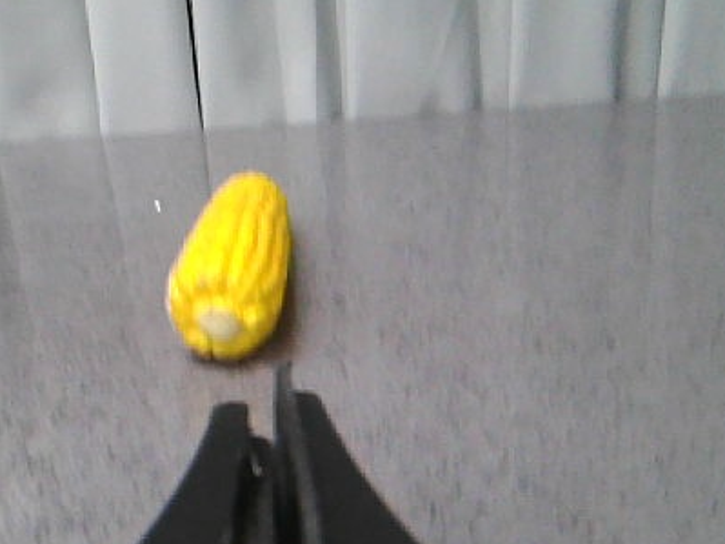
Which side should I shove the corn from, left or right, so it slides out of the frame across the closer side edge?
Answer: right
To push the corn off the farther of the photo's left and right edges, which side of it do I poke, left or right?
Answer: left
